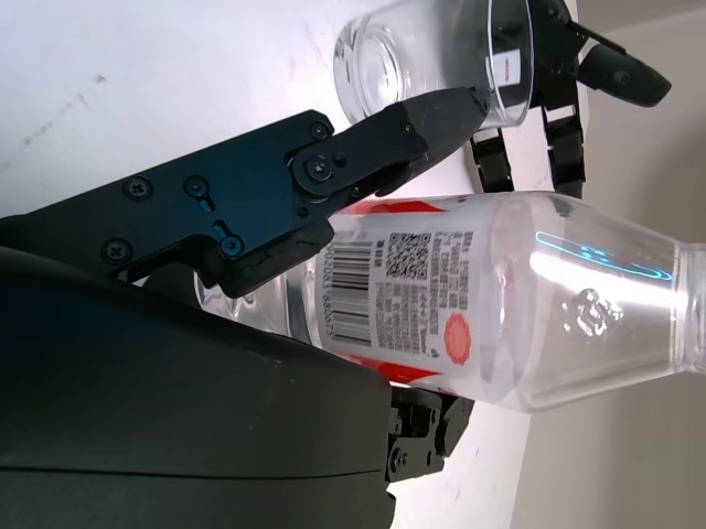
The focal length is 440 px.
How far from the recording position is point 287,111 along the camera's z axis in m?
0.188

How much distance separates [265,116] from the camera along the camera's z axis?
0.179 metres

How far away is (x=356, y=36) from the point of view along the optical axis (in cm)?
20.4

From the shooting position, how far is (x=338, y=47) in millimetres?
207
